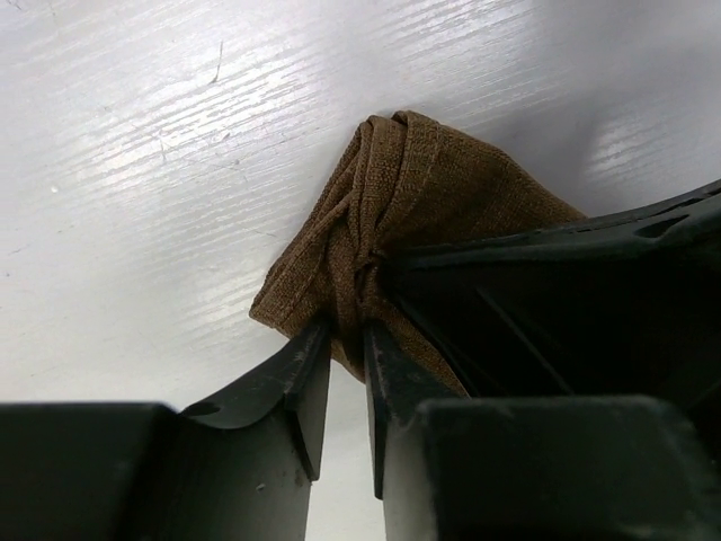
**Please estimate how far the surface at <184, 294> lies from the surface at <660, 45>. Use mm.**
181 mm

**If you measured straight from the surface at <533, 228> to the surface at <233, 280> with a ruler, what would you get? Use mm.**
107 mm

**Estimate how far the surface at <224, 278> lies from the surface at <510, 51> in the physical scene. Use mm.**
123 mm

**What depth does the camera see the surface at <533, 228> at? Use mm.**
142 mm

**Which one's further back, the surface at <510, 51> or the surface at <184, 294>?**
the surface at <184, 294>

